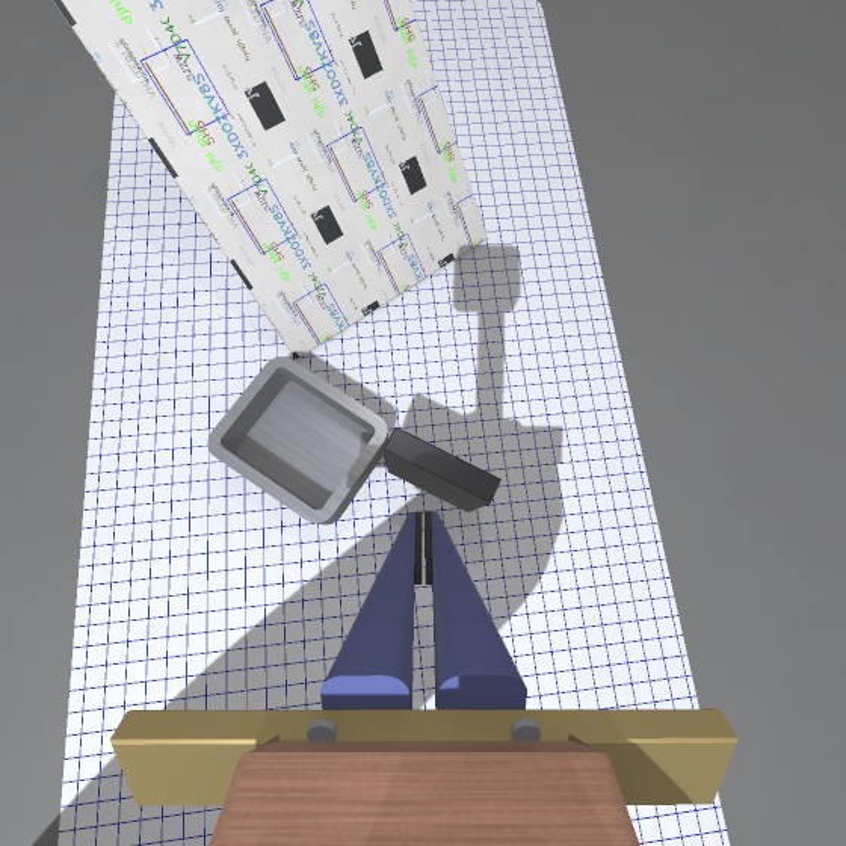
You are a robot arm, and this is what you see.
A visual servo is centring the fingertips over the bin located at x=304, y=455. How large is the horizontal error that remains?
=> 7.8 centimeters
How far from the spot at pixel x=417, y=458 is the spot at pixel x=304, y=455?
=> 9.1 centimeters
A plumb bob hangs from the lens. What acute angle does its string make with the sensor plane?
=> 75 degrees
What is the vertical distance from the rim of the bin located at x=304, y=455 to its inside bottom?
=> 2.3 centimeters
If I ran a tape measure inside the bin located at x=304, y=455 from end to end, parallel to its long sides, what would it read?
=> 6.6 centimeters
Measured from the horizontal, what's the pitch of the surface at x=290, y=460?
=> 0 degrees
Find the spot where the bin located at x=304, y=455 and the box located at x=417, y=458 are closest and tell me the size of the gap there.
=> 0.7 centimeters
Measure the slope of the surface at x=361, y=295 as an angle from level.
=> 45 degrees
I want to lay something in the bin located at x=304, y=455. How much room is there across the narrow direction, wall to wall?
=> 5.3 centimeters
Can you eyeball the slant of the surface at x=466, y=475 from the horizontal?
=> 0 degrees
